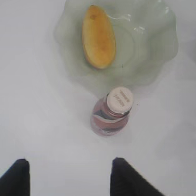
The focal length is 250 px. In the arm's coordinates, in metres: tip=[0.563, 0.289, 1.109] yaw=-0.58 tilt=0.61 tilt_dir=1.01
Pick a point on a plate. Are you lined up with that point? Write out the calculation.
Plate: at (147, 50)
Going straight down, the gripper lands at: (69, 172)
Gap right in the image ≈ 0.150 m
Gap up in the image ≈ 0.231 m
Image right, in the arm's axes = (cos(yaw), sin(yaw)) = (cos(-0.58), sin(-0.58)) = (0.836, -0.548)
Image up, in the arm's axes = (-sin(yaw), cos(yaw)) = (0.548, 0.836)
Move = gap right * image right + gap up * image up = 0.150 * (0.836, -0.548) + 0.231 * (0.548, 0.836) = (0.252, 0.111) m
New position = tip + move = (0.563, 0.289) + (0.252, 0.111) = (0.815, 0.400) m
Distance to move = sqrt(0.252^2 + 0.111^2) = 0.275 m
Lined up (within 0.02 m)? 0.275 >= 0.02, so no
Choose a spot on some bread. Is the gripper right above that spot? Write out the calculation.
Bread: at (97, 37)
Going straight down, the gripper lands at: (69, 172)
Gap right in the image ≈ 0.048 m
Gap up in the image ≈ 0.228 m
Image right, in the arm's axes = (cos(yaw), sin(yaw)) = (cos(-0.58), sin(-0.58)) = (0.836, -0.548)
Image up, in the arm's axes = (-sin(yaw), cos(yaw)) = (0.548, 0.836)
Move = gap right * image right + gap up * image up = 0.048 * (0.836, -0.548) + 0.228 * (0.548, 0.836) = (0.165, 0.164) m
New position = tip + move = (0.563, 0.289) + (0.165, 0.164) = (0.728, 0.453) m
Distance to move = sqrt(0.165^2 + 0.164^2) = 0.233 m
Lined up (within 0.02 m)? 0.233 >= 0.02, so no
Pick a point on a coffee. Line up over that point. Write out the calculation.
Coffee: at (112, 112)
Going straight down, the gripper lands at: (69, 172)
Gap right in the image ≈ 0.054 m
Gap up in the image ≈ 0.078 m
Image right, in the arm's axes = (cos(yaw), sin(yaw)) = (cos(-0.58), sin(-0.58)) = (0.836, -0.548)
Image up, in the arm's axes = (-sin(yaw), cos(yaw)) = (0.548, 0.836)
Move = gap right * image right + gap up * image up = 0.054 * (0.836, -0.548) + 0.078 * (0.548, 0.836) = (0.088, 0.036) m
New position = tip + move = (0.563, 0.289) + (0.088, 0.036) = (0.651, 0.325) m
Distance to move = sqrt(0.088^2 + 0.036^2) = 0.095 m
Lined up before the move (within 0.02 m)? 0.095 >= 0.02, so no
